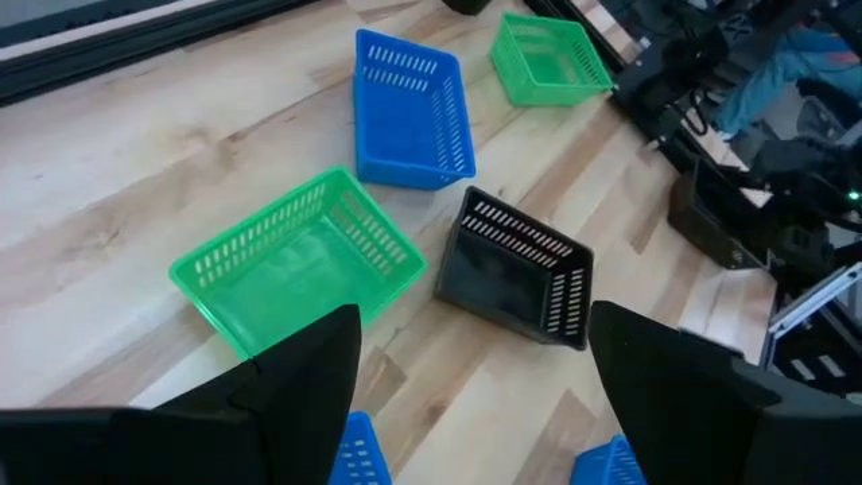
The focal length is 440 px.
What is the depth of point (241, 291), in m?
0.342
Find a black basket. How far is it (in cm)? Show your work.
Location: (516, 271)
Endpoints: (501, 324), (545, 225)
Size in pixels = √((545 − 501)² + (324 − 225)²) = 108 px
Actual size ≈ 11.2 cm
Depth = focal length × actual size ÷ size in pixels = 440 × 11.2 ÷ 108 = 45.6 cm
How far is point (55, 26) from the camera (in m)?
0.623
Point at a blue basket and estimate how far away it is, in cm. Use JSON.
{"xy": [414, 143], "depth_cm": 47.9}
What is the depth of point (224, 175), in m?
0.371
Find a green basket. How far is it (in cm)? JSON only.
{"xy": [552, 72], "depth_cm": 65.4}
